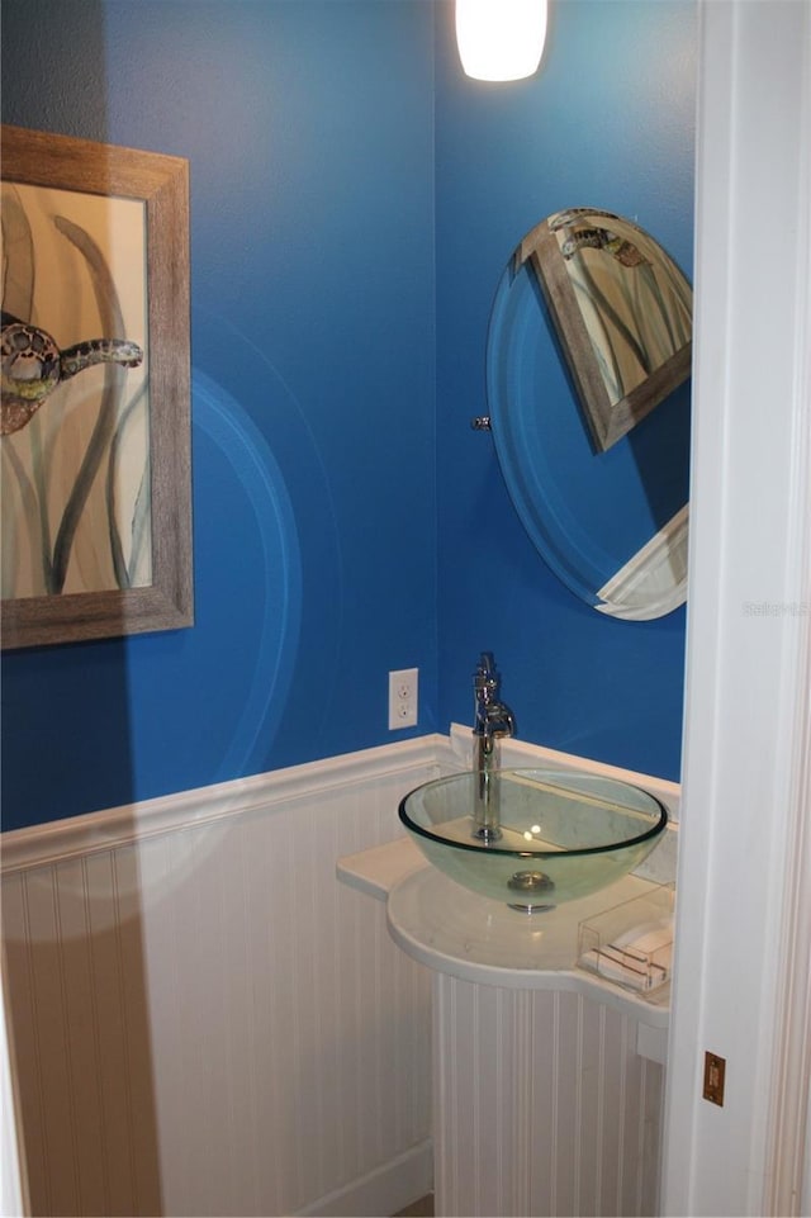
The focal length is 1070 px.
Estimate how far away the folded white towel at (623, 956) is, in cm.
148.7
